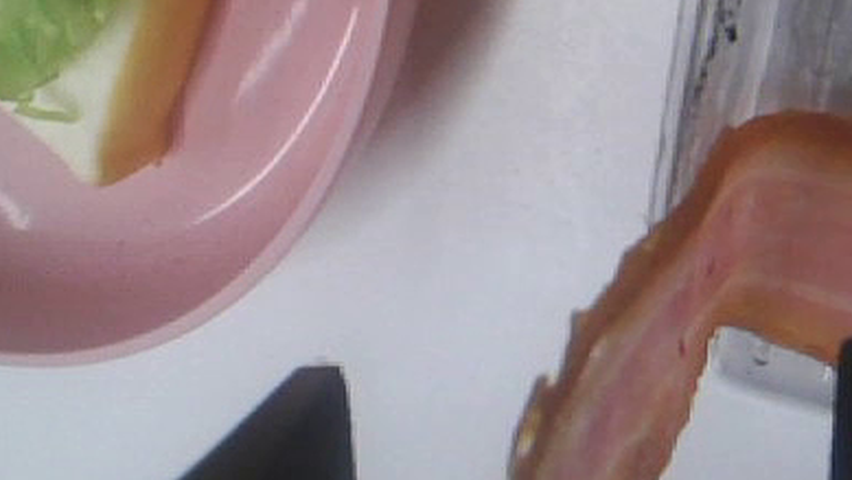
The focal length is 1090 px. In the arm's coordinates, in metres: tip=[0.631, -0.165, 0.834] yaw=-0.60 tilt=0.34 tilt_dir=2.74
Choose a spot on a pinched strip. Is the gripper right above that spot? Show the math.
Pinched strip: at (826, 229)
Where the gripper would land: (574, 430)
Error right in the image ≈ 0.021 m
Error up in the image ≈ -0.009 m, ignoring height (the point only appears above the landing spot because of the viewpoint)
Image right, in the arm's axes = (cos(yaw), sin(yaw)) = (cos(-0.60), sin(-0.60)) = (0.825, -0.565)
Image up, in the arm's axes = (-sin(yaw), cos(yaw)) = (0.565, 0.825)
Move = error right × image right + error up × image up = 0.021 × (0.825, -0.565) + (-0.009) × (0.565, 0.825) = (0.012, -0.019) m
New position = tip + move = (0.631, -0.165) + (0.012, -0.019) = (0.643, -0.184) m
Length of the move = √(0.012² + (-0.019)²) = 0.022 m
Lined up (within 0.02 m)? 0.022 ≥ 0.02, so no
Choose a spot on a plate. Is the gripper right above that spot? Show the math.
Plate: at (5, 261)
Where the gripper would land: (574, 430)
Error right in the image ≈ -0.148 m
Error up in the image ≈ -0.043 m, ignoring height (the point only appears above the landing spot because of the viewpoint)
Image right, in the arm's axes = (cos(yaw), sin(yaw)) = (cos(-0.60), sin(-0.60)) = (0.825, -0.565)
Image up, in the arm's axes = (-sin(yaw), cos(yaw)) = (0.565, 0.825)
Move = error right × image right + error up × image up = -0.148 × (0.825, -0.565) + (-0.043) × (0.565, 0.825) = (-0.146, 0.048) m
New position = tip + move = (0.631, -0.165) + (-0.146, 0.048) = (0.485, -0.117) m
Length of the move = √((-0.146)² + 0.048²) = 0.154 m
Lined up (within 0.02 m)? 0.154 ≥ 0.02, so no
